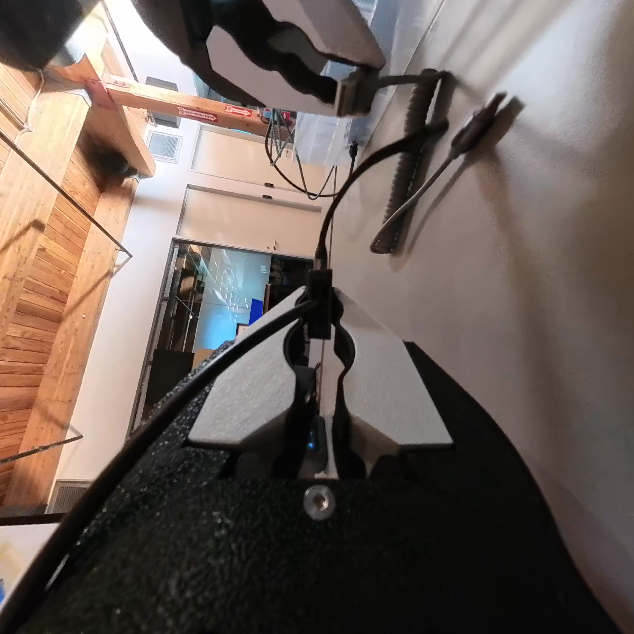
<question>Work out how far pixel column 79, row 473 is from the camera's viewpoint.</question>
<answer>314.2 cm.</answer>
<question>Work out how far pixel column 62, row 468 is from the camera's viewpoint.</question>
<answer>312.3 cm.</answer>
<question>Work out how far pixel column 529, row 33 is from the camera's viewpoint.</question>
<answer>12.6 cm.</answer>
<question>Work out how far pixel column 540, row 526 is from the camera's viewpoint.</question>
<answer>5.0 cm.</answer>
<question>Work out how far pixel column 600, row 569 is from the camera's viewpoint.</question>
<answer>7.8 cm.</answer>
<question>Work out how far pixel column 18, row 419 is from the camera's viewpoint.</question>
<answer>296.3 cm.</answer>
